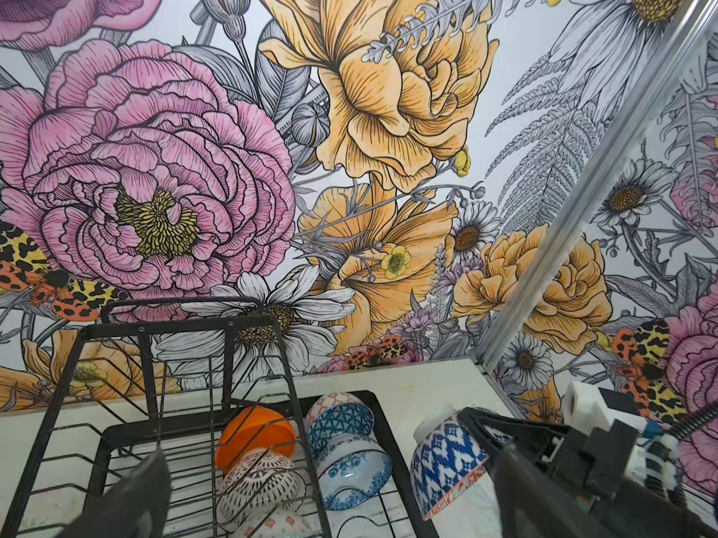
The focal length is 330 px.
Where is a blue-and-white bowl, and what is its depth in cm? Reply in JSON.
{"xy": [446, 459], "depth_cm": 26.8}
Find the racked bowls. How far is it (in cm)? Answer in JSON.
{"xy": [355, 469], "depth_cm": 51.1}
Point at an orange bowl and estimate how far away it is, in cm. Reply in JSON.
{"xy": [255, 433], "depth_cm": 44.9}
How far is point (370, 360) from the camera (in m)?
0.732
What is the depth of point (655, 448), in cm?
25.5
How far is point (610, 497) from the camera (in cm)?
18.4
